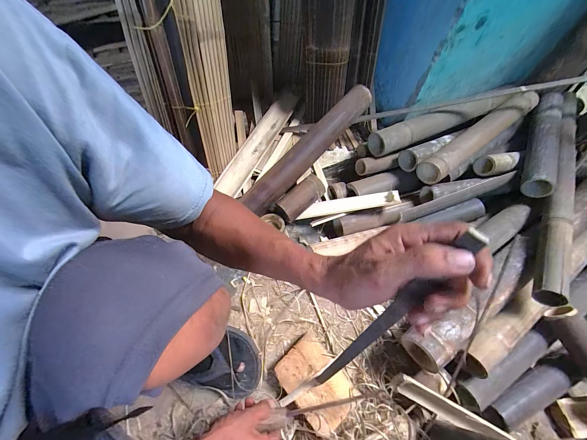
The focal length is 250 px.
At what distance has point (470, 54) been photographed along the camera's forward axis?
68.1 centimetres

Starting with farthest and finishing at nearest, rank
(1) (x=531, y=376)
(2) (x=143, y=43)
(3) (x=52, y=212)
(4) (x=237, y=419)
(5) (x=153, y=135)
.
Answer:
(1) (x=531, y=376)
(2) (x=143, y=43)
(4) (x=237, y=419)
(5) (x=153, y=135)
(3) (x=52, y=212)

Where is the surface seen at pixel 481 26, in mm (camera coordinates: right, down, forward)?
(459, -472, 615)

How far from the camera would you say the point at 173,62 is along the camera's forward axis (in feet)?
1.630

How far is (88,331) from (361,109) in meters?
0.774

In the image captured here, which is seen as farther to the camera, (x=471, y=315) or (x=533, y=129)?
(x=533, y=129)

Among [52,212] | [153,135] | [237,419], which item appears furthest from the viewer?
[237,419]

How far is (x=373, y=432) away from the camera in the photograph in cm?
49.0

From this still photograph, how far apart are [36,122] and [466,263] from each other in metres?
0.284

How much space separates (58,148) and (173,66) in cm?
43.8

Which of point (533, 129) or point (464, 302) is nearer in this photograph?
point (464, 302)

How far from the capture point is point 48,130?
0.152m

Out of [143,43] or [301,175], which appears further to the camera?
[301,175]

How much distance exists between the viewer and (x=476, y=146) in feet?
2.317

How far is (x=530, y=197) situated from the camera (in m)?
0.648

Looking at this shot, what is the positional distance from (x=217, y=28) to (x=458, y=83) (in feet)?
2.280

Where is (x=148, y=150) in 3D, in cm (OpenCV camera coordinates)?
(-13.1, -6.3, 22.9)

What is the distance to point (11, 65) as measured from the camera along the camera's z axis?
0.133 meters

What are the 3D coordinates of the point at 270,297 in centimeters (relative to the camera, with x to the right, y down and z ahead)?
(-5.9, 19.8, 64.4)

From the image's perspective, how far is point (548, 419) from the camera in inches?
20.86

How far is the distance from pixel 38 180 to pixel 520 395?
32.62 inches

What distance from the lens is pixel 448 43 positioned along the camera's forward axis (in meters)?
0.625

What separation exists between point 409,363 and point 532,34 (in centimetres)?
97.1
